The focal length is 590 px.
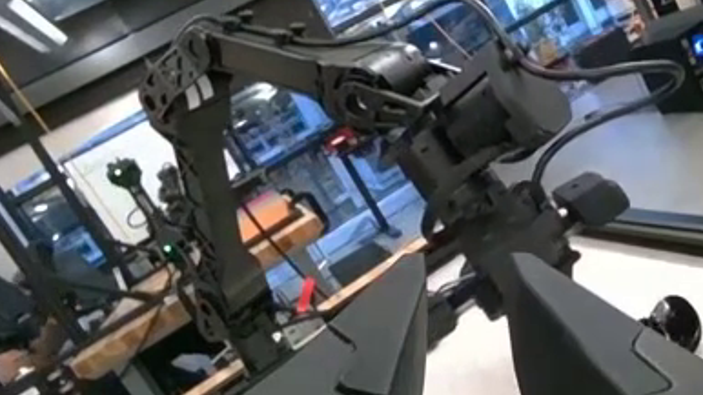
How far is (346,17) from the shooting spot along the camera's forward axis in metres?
4.514

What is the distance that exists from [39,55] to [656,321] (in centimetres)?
458.6

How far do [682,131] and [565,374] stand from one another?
11.833 feet

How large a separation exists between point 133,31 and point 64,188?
1.164 metres

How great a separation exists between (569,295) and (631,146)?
3779mm

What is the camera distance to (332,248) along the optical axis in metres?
4.477

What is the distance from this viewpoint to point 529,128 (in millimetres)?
365

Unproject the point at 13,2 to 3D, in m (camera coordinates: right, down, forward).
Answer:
(-1.806, -1.055, 3.414)

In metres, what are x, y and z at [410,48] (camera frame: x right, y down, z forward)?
(0.046, -0.114, 0.450)

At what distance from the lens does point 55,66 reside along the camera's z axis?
4242mm

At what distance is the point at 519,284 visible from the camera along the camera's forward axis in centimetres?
9.2

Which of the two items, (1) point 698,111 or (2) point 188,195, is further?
(1) point 698,111

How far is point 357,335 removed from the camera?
0.074 m

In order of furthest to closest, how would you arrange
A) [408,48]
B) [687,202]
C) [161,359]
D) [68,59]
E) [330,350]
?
[68,59] → [687,202] → [161,359] → [408,48] → [330,350]

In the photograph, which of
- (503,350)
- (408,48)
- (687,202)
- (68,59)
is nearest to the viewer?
(408,48)

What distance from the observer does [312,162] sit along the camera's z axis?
175.58 inches

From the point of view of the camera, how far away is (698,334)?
365 mm

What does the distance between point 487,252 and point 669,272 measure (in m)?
0.182

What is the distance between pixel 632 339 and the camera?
2.70 inches

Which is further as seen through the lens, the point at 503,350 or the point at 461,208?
the point at 503,350

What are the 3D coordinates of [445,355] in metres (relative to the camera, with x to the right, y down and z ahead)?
(0.091, 0.151, 0.559)

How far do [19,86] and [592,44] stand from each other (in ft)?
14.083

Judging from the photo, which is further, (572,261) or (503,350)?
(503,350)
